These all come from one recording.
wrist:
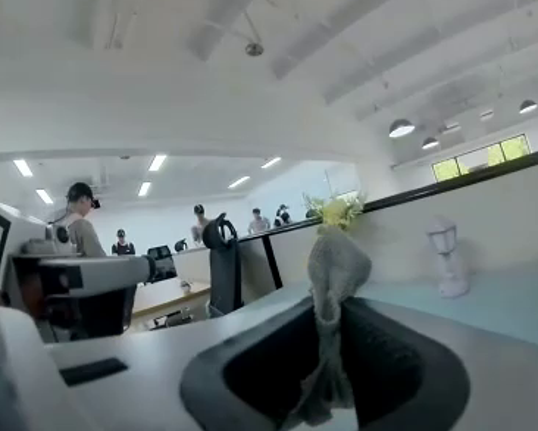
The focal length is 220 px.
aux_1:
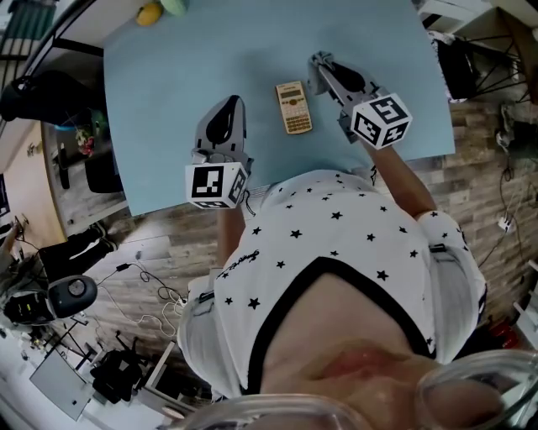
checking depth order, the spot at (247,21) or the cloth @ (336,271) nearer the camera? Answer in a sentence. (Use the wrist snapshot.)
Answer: Of the spot at (247,21) and the cloth @ (336,271), nearest the camera position is the cloth @ (336,271).
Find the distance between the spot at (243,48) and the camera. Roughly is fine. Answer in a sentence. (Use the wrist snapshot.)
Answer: Seen from the camera, the spot at (243,48) lies at a depth of 2.7 meters.
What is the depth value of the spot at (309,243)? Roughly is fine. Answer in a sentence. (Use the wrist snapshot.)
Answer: The depth at the spot at (309,243) is 0.9 meters.
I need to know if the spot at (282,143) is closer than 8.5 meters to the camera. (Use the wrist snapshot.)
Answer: Yes.
